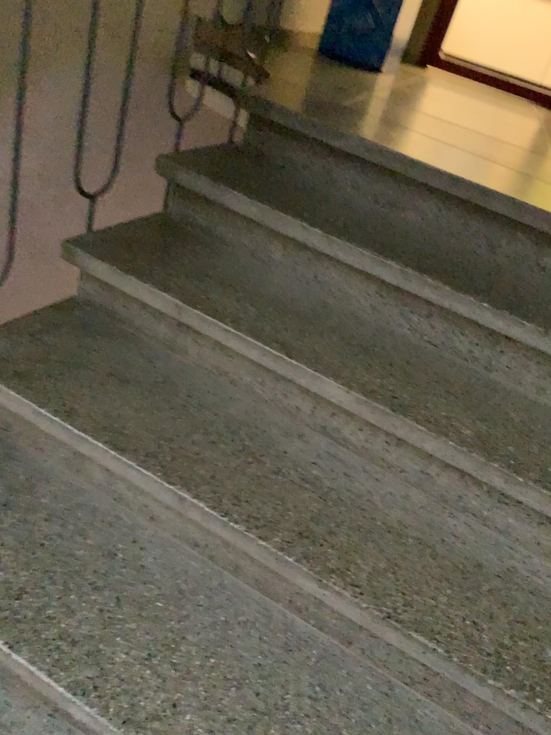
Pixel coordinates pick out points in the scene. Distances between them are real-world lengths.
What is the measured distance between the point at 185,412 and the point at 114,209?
4.40 feet

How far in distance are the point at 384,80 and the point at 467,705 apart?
266cm

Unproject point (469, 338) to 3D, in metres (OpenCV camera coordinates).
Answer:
(0.45, -0.07, 1.44)

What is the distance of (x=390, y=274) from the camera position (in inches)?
56.3

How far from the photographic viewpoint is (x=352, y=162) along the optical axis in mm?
1713

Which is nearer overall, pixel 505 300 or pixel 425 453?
pixel 425 453

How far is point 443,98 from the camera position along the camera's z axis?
2979mm

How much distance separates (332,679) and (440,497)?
404 mm

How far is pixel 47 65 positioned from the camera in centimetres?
170

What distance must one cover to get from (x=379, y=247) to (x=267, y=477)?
0.62 meters

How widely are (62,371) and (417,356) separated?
766mm

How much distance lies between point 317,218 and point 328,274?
158 millimetres

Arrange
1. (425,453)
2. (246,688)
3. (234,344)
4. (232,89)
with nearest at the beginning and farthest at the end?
(246,688)
(425,453)
(234,344)
(232,89)

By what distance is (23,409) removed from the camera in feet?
3.90

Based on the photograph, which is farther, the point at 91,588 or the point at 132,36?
the point at 132,36

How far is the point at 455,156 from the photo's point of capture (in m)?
1.80

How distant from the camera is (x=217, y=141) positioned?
2.22 m

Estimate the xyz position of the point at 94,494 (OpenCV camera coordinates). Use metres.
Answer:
(-0.36, 0.25, 1.24)

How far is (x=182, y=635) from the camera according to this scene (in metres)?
1.05

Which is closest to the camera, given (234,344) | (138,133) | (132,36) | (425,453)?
(425,453)

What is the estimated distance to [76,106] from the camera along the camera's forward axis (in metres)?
1.73

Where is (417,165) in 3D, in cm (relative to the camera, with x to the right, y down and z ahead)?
(36, -51, 158)
